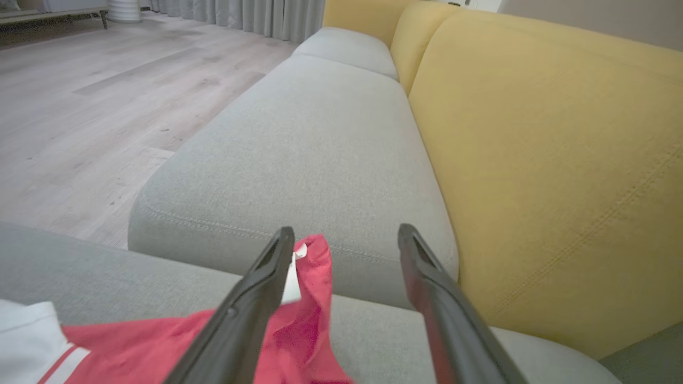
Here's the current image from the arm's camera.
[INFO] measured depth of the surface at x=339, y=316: 11.3 inches
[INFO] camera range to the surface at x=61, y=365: 6.6 inches
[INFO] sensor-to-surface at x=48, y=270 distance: 9.7 inches
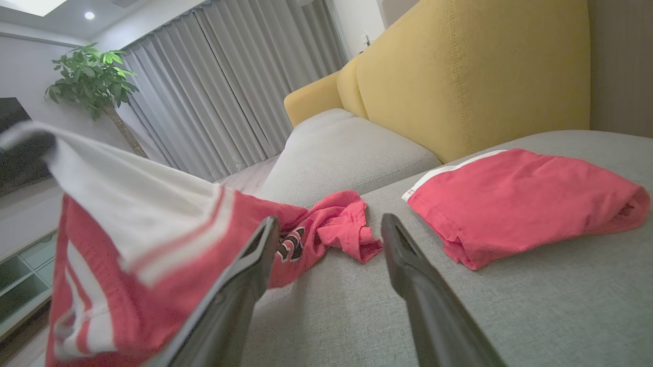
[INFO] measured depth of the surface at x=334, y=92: 102.1 inches
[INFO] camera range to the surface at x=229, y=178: 138.9 inches
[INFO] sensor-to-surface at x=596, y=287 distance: 6.5 inches
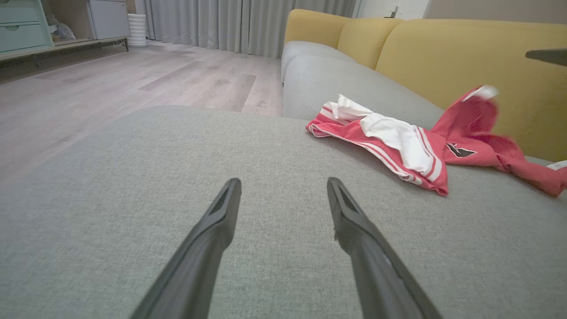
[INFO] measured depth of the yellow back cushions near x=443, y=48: 35.0 inches
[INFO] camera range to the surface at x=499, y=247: 7.9 inches
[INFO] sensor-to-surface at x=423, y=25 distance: 42.2 inches
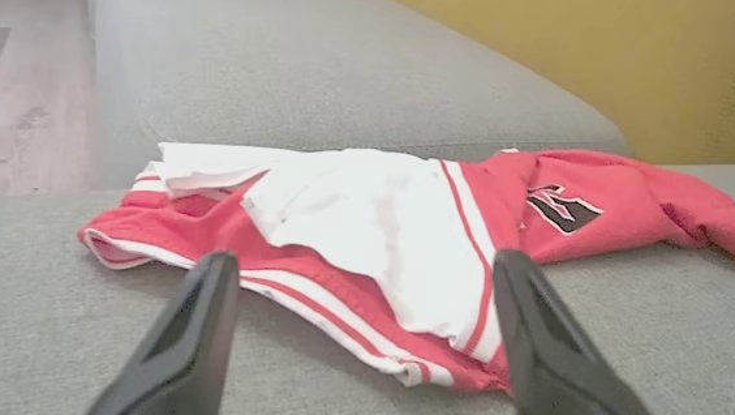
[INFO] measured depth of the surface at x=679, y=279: 12.8 inches
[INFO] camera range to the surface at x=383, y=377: 9.3 inches
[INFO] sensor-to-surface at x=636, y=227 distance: 13.3 inches
